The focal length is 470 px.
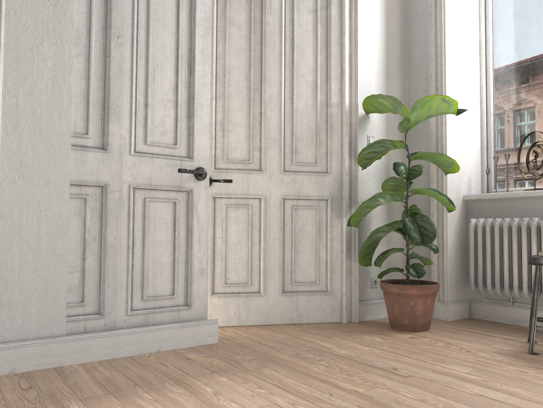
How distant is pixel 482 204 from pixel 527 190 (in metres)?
0.34

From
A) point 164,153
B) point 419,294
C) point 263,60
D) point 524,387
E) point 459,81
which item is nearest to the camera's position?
point 524,387

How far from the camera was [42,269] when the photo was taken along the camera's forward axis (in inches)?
88.4

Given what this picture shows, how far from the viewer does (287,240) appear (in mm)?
3336

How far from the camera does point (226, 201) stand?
3256 millimetres

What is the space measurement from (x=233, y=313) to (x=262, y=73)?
1692 millimetres

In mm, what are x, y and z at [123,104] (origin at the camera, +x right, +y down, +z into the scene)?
(-794, -554, 2519)

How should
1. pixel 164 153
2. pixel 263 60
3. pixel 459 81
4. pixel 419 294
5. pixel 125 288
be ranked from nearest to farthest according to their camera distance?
pixel 125 288, pixel 164 153, pixel 419 294, pixel 263 60, pixel 459 81

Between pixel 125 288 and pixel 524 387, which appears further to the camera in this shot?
pixel 125 288

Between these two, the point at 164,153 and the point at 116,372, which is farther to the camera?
the point at 164,153

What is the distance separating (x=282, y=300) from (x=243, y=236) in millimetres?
523

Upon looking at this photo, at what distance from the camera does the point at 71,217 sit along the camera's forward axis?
7.77 ft

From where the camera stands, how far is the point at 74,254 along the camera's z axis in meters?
2.37

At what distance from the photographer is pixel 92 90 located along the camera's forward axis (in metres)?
2.44

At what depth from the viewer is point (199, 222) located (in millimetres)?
2760

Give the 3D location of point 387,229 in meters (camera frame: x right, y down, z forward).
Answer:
(0.81, 0.15, 3.28)

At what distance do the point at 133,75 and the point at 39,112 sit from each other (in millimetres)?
534

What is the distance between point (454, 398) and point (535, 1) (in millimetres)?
3119

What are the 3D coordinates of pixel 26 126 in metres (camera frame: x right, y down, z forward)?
(-1.16, -0.38, 2.23)

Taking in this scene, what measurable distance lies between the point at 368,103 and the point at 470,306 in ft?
5.69

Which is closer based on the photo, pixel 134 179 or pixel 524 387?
pixel 524 387

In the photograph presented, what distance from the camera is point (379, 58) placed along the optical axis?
12.1 ft

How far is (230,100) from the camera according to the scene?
330 centimetres
